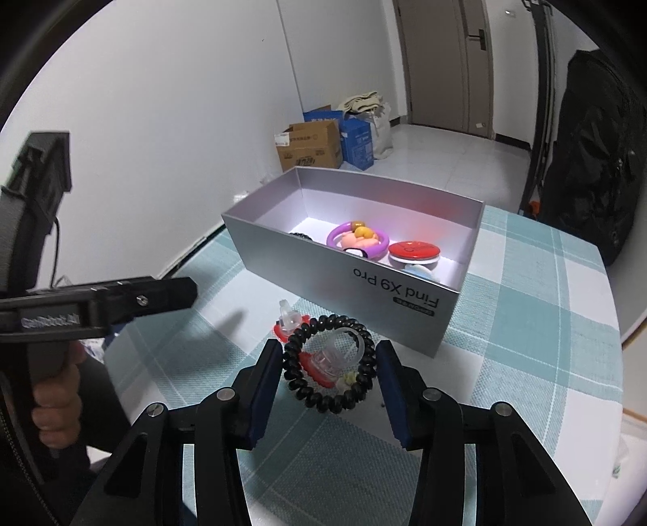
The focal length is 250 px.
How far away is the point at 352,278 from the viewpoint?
0.447 feet

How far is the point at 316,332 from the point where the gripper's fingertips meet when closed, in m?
0.01

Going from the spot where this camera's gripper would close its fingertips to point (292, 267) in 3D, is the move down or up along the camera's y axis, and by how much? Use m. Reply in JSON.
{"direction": "up", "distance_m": 0.046}

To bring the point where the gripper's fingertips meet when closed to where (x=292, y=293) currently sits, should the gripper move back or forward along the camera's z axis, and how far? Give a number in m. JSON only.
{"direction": "forward", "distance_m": 0.069}

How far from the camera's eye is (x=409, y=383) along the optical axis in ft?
0.26

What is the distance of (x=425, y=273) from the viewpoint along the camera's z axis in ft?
0.56

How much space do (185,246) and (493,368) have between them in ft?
3.52

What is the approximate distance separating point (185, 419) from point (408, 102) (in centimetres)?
264.7

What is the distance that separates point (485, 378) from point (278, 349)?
4.88 inches

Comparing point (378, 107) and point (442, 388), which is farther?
point (378, 107)

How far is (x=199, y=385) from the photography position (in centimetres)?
14.9

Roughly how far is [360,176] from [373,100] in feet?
4.23

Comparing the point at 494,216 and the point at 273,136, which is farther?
the point at 273,136

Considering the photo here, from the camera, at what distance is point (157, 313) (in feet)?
0.36

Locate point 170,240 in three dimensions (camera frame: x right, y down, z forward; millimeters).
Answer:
(-636, -160, 842)

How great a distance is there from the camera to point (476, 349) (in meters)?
0.14

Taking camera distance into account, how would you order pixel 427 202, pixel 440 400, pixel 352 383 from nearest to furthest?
pixel 440 400, pixel 352 383, pixel 427 202

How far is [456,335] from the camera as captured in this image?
150mm

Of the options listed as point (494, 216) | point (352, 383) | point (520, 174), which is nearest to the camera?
point (352, 383)

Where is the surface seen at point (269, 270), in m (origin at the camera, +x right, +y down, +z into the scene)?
(-0.049, -0.009, 0.196)

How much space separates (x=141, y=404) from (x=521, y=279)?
1.086 ft

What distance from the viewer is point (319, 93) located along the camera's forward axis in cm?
114.4

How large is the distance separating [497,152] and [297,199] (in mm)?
1980

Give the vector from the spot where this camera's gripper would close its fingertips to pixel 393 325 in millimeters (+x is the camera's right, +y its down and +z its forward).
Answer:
(37, -10, 14)

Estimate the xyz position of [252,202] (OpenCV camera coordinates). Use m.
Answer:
(-0.069, -0.069, 0.207)

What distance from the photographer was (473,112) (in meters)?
1.57

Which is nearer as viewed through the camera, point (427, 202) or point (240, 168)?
point (427, 202)
